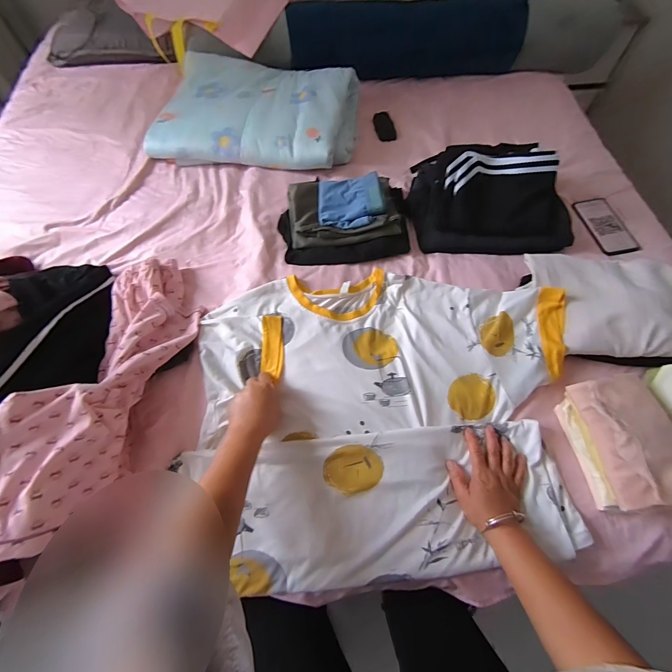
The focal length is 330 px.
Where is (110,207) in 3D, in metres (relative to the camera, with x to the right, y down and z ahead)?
(-0.562, -0.321, 0.827)

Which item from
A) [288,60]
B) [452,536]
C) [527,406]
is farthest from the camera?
[288,60]

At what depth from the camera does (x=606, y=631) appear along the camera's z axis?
0.351m

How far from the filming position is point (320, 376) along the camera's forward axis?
0.598 metres

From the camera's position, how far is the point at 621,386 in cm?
52.5

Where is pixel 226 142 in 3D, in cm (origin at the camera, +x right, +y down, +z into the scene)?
(-27.7, -48.8, 83.9)

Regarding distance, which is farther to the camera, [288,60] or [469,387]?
[288,60]

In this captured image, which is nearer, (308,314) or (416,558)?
(416,558)

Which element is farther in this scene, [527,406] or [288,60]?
[288,60]

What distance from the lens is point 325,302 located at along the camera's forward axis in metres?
0.668

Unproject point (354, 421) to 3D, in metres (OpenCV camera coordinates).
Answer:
(0.031, 0.145, 0.563)

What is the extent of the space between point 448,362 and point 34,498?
63.8 cm

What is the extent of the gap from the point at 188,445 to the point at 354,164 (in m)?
0.769

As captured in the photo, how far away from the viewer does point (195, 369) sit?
61.0cm

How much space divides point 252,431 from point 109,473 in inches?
9.01

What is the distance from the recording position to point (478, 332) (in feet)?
2.090

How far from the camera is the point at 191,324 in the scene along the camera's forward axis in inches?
25.11

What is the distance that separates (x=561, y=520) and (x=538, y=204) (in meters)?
0.600

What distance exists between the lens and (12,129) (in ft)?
3.211

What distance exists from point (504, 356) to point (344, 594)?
1.530ft

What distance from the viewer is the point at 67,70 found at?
1.107m

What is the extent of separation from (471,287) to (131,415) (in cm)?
69.2

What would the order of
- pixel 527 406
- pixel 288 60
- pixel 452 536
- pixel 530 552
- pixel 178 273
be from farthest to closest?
pixel 288 60 → pixel 178 273 → pixel 527 406 → pixel 452 536 → pixel 530 552
